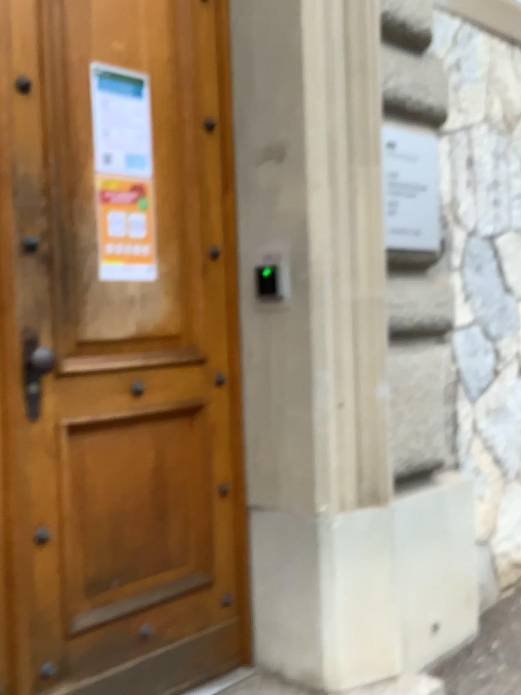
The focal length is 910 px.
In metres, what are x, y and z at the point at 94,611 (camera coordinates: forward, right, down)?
(2.54, -0.46, 0.73)

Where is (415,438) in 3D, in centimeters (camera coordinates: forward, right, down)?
(322, 55, 32)

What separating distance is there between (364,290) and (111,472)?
94 centimetres

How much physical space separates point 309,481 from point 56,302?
0.92m

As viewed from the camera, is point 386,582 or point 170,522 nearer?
point 170,522

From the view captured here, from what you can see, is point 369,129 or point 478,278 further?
point 478,278

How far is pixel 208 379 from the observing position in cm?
288

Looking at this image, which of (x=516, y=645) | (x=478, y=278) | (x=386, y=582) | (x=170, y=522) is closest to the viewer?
(x=170, y=522)

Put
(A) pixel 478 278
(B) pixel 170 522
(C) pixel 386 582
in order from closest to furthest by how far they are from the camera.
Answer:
(B) pixel 170 522, (C) pixel 386 582, (A) pixel 478 278

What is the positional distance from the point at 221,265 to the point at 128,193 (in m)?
0.41

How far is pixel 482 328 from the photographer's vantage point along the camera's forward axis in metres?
3.73

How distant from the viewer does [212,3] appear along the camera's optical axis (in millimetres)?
2924

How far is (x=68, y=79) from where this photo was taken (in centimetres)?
248

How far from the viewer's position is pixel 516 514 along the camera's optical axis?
404cm

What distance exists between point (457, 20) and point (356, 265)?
134cm

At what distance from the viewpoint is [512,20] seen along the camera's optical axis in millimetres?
3922

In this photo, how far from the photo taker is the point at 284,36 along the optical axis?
2.76 metres

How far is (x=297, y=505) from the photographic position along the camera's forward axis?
9.25 ft

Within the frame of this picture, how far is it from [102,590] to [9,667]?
0.34 meters

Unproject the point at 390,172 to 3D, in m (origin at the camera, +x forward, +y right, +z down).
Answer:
(3.04, 0.43, -0.59)

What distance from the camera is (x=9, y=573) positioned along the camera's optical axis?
232 centimetres

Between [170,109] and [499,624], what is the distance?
232 centimetres
